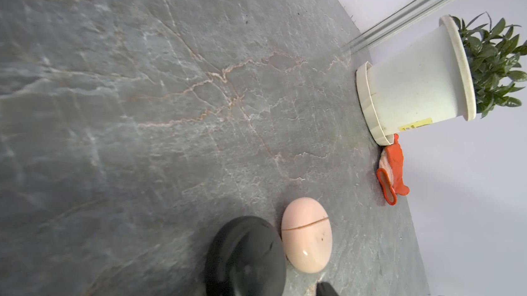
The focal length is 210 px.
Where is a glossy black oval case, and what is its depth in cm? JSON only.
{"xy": [245, 271], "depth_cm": 9.5}
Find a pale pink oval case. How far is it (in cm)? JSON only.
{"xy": [306, 233], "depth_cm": 14.1}
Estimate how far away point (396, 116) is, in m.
0.379
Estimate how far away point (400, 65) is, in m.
0.359
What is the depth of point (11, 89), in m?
0.069
